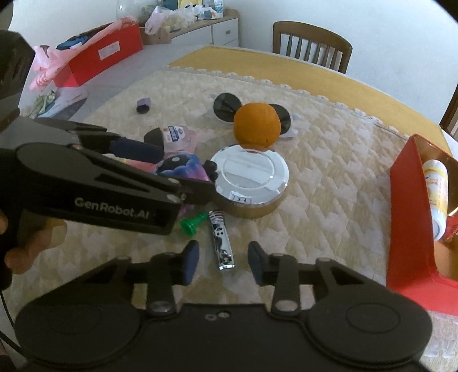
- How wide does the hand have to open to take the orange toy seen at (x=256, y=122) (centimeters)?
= 5.1
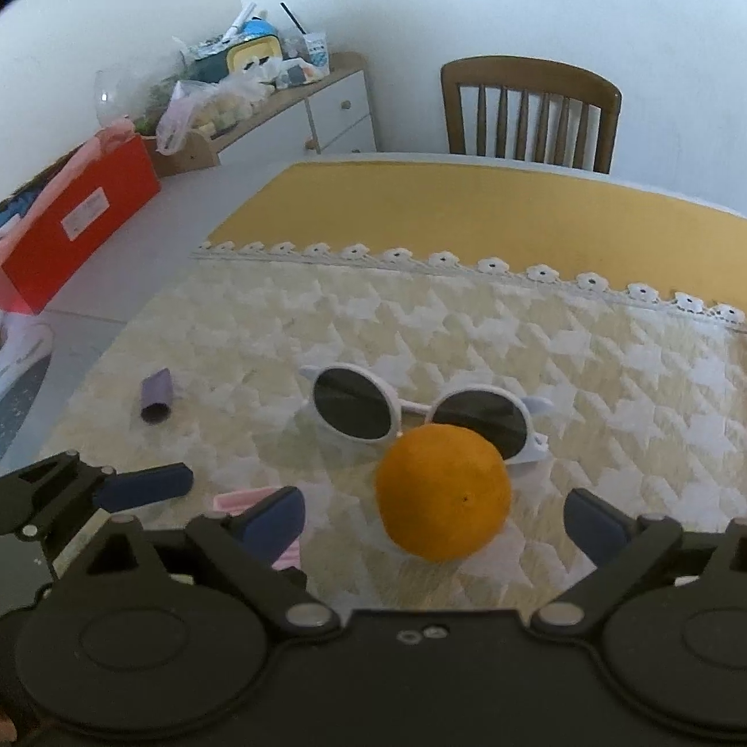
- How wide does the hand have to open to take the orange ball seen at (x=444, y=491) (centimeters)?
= 4.5
